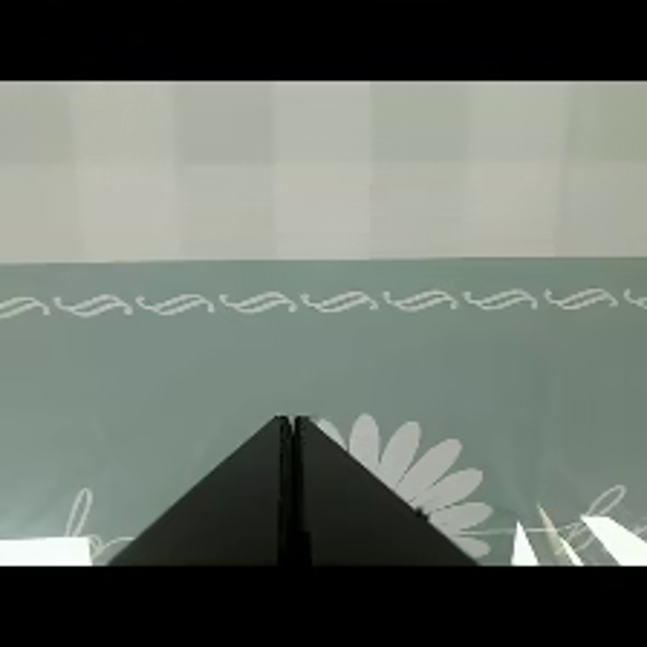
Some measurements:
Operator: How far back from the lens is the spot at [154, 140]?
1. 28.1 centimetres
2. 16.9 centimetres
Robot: 1
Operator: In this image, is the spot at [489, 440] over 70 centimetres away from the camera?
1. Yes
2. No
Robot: 2
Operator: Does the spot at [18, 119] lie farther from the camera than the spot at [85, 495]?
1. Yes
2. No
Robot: 2
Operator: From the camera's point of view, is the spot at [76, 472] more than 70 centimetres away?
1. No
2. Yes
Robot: 1
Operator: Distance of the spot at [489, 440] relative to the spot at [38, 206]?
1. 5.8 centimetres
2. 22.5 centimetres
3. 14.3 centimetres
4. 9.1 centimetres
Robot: 2
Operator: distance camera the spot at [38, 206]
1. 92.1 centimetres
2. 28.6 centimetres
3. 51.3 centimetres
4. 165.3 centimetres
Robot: 2
